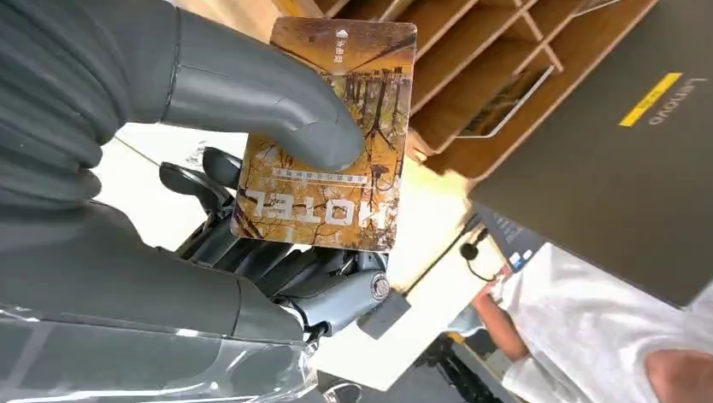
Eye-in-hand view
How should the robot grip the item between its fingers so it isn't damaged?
Gently, without bending it
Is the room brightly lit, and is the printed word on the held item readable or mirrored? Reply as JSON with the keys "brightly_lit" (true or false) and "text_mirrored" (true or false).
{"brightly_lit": true, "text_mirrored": true}
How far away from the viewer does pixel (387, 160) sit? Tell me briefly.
Estimated at 118 mm.
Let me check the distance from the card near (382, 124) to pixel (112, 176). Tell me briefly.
My estimate is 237 mm.
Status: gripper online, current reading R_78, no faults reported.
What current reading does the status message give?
The status message gives a current reading of R_78.
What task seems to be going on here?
A robot hand seems to be handling a printed card near a wooden rack of compartments.
